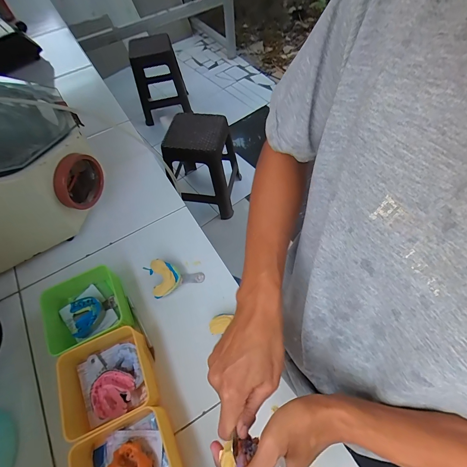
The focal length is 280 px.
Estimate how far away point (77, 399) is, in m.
0.442
